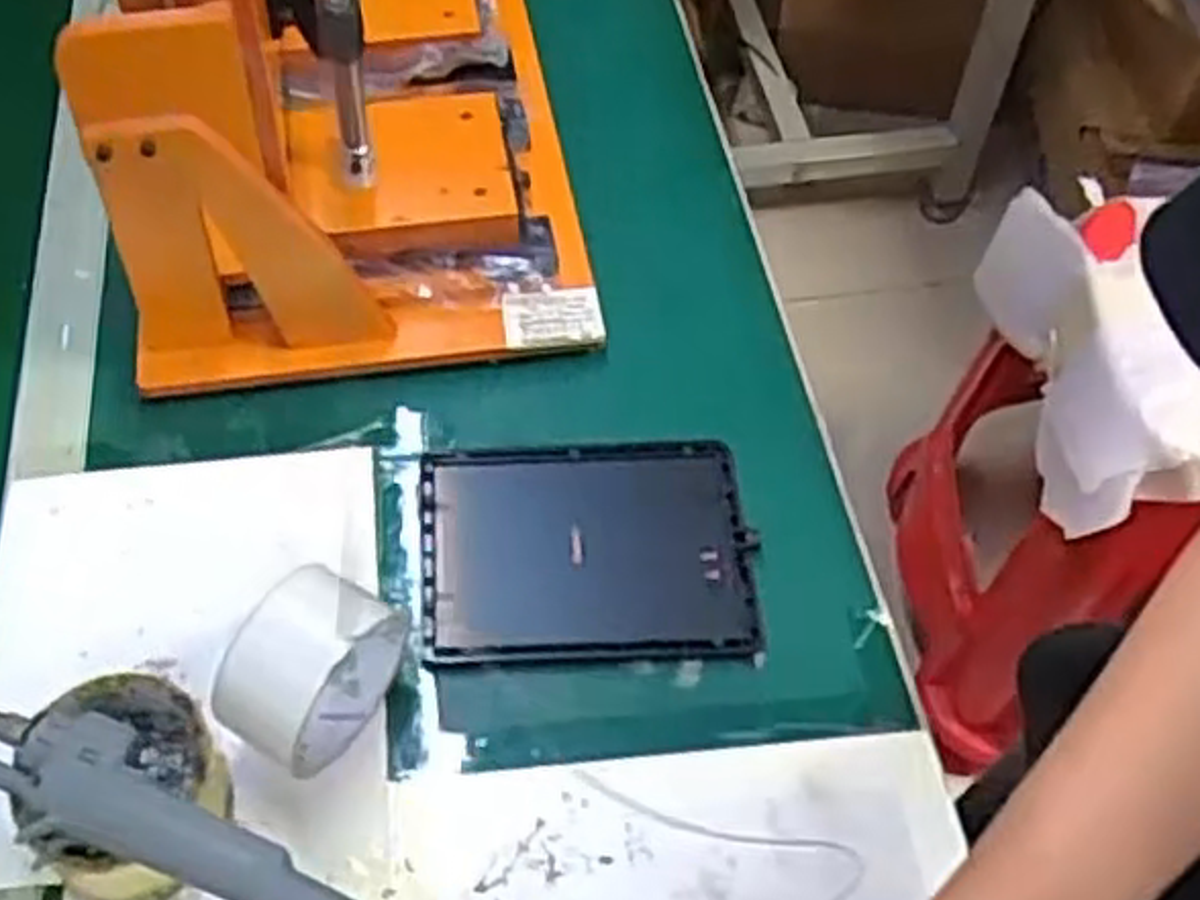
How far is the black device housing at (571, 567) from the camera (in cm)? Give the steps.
Endpoints: (421, 561), (755, 550)
True size ≈ 16.9 cm
Apparent size = √((755 - 421)² + (561 - 550)²) = 334 px
Focal length ≈ 1280 px
Distance = focal length · true size / apparent size = 1280 · 16.9 / 334 = 64.8 cm
